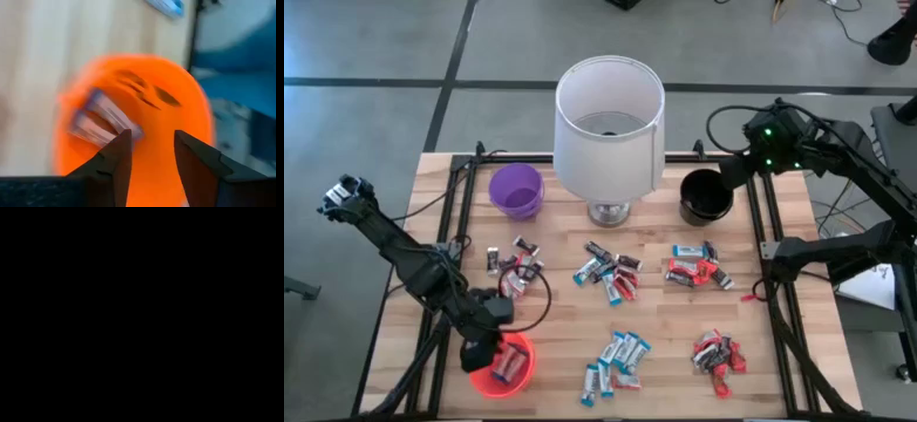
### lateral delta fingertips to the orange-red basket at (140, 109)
0.2 inches to the left or so.

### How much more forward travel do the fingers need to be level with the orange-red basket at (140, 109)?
5.6 inches or so.

